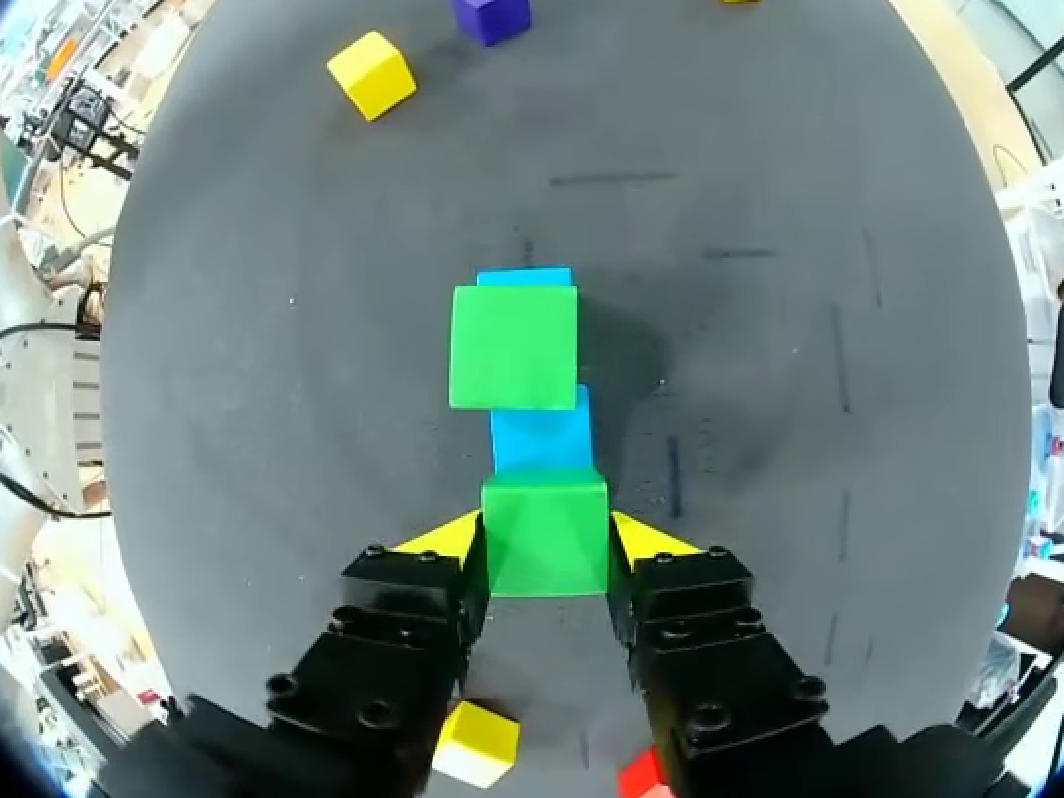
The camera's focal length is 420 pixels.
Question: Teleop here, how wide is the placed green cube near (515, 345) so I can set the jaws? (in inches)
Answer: Looks like 1.2 in.

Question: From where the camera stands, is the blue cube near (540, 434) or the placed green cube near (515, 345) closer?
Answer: The nearer one is the placed green cube.

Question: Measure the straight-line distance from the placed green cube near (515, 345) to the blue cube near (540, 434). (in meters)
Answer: 0.038 m or so.

